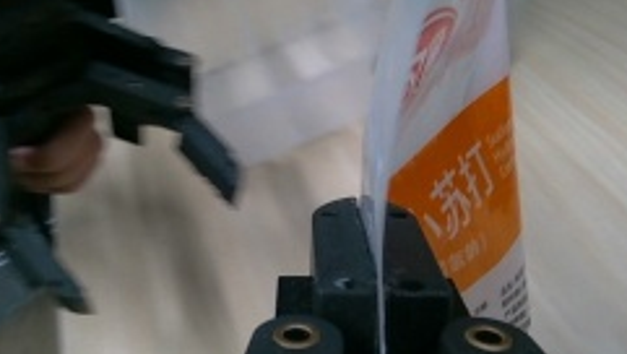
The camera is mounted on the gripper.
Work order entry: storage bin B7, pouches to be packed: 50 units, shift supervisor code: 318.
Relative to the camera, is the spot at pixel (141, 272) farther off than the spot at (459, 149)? yes
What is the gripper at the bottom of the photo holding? The edge of a printed plastic package
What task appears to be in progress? Handling a package with grippers
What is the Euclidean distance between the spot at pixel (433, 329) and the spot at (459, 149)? 61 millimetres
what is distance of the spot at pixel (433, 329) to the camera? 75 millimetres
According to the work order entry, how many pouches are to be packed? The work order entry specifies that 50 units are to be packed.
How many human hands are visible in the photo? One, partly visible
